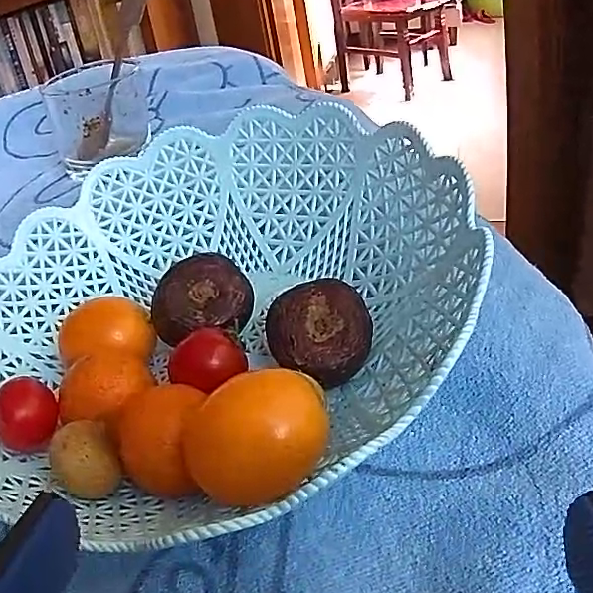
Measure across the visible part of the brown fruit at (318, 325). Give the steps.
True size ≈ 3.9 cm
Opposite edges: (273, 303), (370, 351)
Size in the image = √((370 - 273)² + (351 - 303)²) = 108 px
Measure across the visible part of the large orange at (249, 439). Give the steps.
True size ≈ 4.2 cm
Opposite edges: (185, 456), (328, 420)
Size in the image = √((328 - 185)² + (456 - 420)²) = 147 px
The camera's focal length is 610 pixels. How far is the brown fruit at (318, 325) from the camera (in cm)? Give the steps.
Distance = focal length × true size / size in the image = 610 × 3.9 / 108 = 22.0 cm
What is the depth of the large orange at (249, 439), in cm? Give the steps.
Distance = focal length × true size / size in the image = 610 × 4.2 / 147 = 17.4 cm
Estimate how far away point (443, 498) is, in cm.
17.9
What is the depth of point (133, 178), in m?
0.287
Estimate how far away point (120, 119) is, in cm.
38.5
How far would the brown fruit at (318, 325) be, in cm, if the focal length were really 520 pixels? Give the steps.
Distance = focal length × true size / size in the image = 520 × 3.9 / 108 = 18.8 cm
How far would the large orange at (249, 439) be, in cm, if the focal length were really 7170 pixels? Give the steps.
Distance = focal length × true size / size in the image = 7170 × 4.2 / 147 = 204.9 cm
